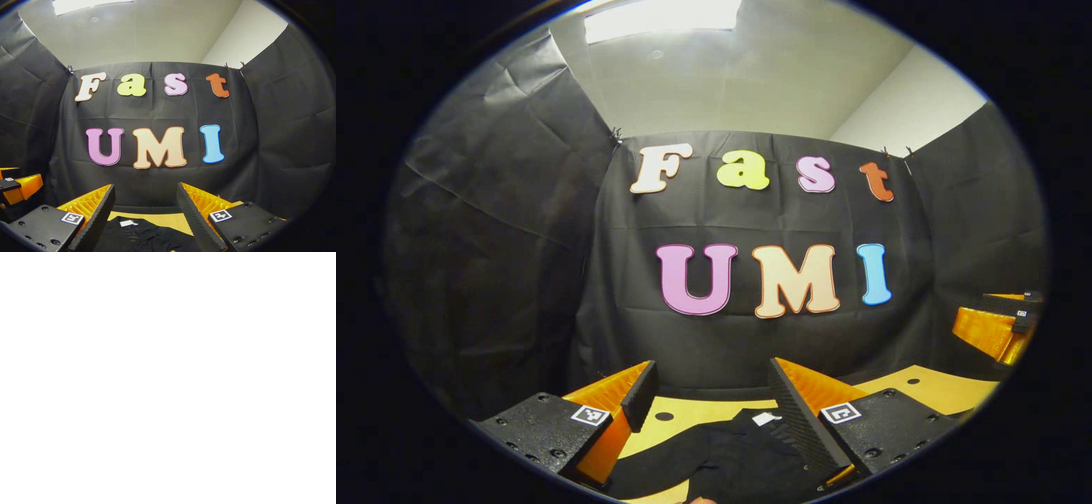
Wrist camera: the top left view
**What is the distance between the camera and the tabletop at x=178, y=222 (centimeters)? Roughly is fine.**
Approximately 54 cm.

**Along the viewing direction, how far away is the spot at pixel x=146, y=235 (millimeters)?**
Approximately 391 mm.

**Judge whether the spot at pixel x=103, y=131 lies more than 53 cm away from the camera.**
Yes.

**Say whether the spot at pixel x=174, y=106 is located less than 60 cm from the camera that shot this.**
No.

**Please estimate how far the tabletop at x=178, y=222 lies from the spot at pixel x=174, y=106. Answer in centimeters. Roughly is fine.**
Approximately 88 cm.

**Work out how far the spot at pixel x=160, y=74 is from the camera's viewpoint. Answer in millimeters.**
Approximately 1107 mm.

